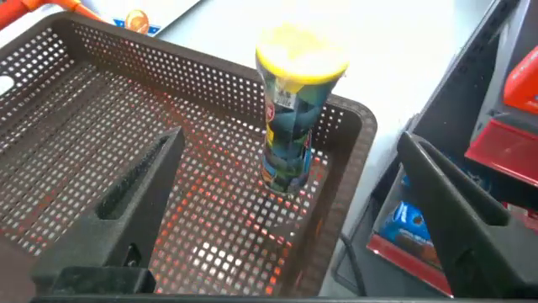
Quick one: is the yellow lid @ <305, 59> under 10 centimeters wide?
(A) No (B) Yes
(B) Yes
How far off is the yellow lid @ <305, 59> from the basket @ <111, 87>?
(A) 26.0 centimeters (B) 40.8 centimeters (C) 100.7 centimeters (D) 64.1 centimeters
(B) 40.8 centimeters
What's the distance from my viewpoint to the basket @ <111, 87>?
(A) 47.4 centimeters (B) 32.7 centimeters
(A) 47.4 centimeters
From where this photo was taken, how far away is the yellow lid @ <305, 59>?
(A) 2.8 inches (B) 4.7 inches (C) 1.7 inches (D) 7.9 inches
(D) 7.9 inches
